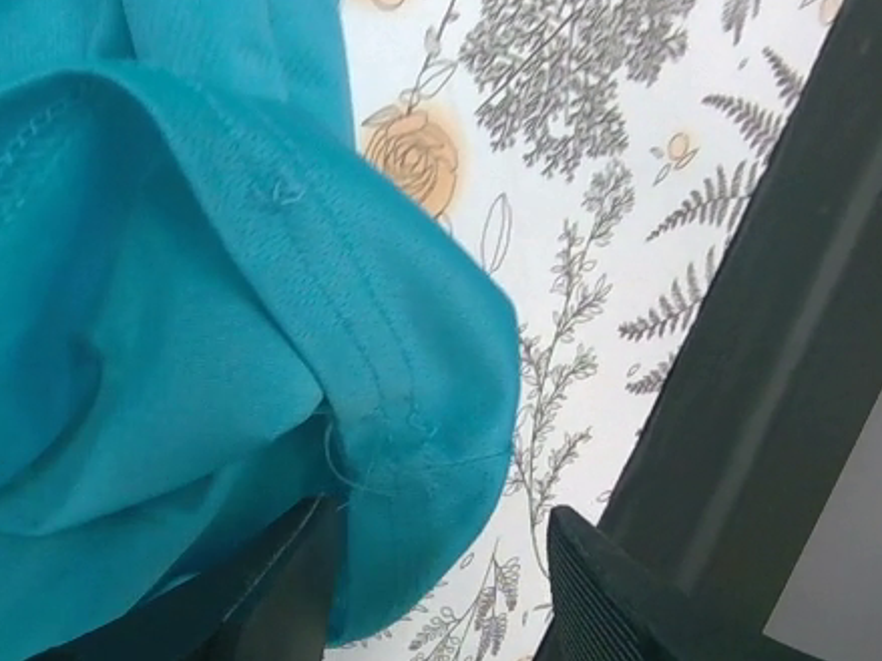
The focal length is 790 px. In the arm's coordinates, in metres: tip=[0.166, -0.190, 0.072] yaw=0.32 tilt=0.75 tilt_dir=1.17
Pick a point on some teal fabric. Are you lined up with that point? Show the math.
Teal fabric: at (129, 314)
Where the gripper would land if it went straight down: (418, 506)
Gap right in the image ≈ -0.046 m
Gap up in the image ≈ 0.038 m
Image right, in the arm's axes = (cos(yaw), sin(yaw)) = (cos(0.32), sin(0.32)) = (0.949, 0.315)
Image up, in the arm's axes = (-sin(yaw), cos(yaw)) = (-0.315, 0.949)
Move = gap right · image right + gap up · image up = -0.046 · (0.949, 0.315) + 0.038 · (-0.315, 0.949) = (-0.056, 0.022) m
Target = tip + move = (0.166, -0.190) + (-0.056, 0.022) = (0.110, -0.168) m
Length of the move = √((-0.056)² + 0.022²) = 0.060 m
Lined up (within 0.02 m)? 0.060 ≥ 0.02, so no
